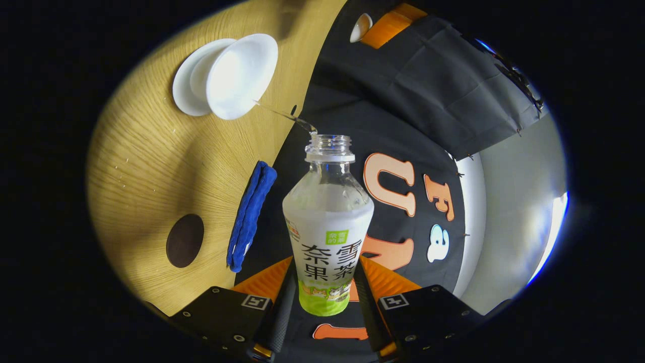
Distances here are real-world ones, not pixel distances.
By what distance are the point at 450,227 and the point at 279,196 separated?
0.946 metres

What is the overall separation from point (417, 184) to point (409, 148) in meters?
0.227

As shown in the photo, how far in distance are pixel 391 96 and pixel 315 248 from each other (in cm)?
83.9

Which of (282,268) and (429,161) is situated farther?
(429,161)

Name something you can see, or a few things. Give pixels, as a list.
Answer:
- dark round coaster (185, 240)
- folded blue cloth (250, 214)
- teacup (242, 76)
- water bottle (327, 222)

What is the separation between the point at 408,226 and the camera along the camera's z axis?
1.901 ft

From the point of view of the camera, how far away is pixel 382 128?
28.41 inches

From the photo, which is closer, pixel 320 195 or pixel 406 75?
pixel 320 195

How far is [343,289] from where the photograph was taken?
0.099m

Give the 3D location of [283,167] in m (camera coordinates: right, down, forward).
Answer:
(-0.142, -0.075, 0.542)

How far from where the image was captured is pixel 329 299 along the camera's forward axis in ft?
0.324

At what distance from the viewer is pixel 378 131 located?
2.337 ft

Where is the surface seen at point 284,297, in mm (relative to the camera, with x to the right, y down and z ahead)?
(-23, 74, 71)

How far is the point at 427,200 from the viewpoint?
0.690 metres

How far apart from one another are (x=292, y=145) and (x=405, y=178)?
52.3 cm

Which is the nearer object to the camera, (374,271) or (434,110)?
(374,271)

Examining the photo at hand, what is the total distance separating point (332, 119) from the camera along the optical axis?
662 mm

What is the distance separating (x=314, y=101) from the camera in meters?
0.664
